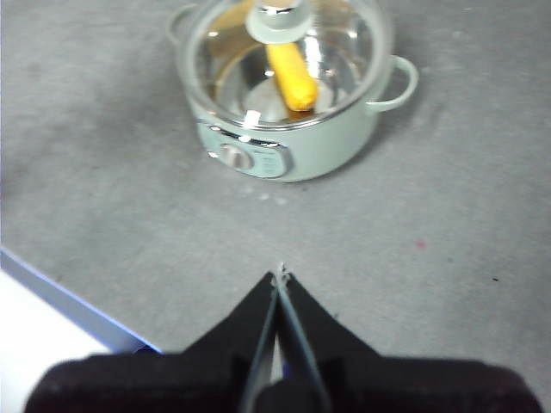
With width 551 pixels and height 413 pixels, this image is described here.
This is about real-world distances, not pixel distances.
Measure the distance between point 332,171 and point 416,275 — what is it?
0.547 ft

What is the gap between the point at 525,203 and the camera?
0.473 m

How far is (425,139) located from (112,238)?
0.431m

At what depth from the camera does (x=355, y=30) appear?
464 mm

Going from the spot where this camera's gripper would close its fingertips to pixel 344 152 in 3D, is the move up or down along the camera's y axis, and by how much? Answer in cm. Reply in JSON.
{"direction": "up", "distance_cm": 8.9}

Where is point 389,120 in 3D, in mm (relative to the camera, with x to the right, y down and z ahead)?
(148, -118, 536)

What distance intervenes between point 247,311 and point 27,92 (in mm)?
674

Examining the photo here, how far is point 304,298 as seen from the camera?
0.108 m

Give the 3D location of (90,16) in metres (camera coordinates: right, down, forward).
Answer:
(-0.327, -0.322, 0.665)

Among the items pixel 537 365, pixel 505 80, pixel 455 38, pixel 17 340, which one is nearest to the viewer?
pixel 537 365

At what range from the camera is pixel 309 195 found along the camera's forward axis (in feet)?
1.651

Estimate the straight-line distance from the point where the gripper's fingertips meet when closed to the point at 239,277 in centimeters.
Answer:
34.5

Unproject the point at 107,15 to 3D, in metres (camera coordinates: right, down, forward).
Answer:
(-0.298, -0.324, 0.662)

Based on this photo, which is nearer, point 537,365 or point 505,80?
point 537,365

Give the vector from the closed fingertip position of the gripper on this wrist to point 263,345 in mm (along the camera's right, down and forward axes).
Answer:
(-4, 6, -44)

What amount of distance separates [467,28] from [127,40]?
1.747 feet

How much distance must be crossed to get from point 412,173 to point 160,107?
0.372 m

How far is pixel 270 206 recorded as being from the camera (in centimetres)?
50.2

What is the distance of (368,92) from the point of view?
40.1cm

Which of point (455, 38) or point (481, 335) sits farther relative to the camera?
point (455, 38)

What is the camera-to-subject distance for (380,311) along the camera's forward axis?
44.0 cm

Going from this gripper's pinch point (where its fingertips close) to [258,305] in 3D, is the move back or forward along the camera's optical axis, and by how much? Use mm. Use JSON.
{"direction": "back", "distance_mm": 33}

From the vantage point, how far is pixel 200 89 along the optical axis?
434mm

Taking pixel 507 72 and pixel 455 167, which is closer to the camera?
pixel 455 167

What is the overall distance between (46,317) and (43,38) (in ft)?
1.539

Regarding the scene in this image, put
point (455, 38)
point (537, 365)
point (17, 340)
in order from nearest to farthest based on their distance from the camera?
point (537, 365) < point (17, 340) < point (455, 38)

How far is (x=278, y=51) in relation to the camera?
1.547 feet
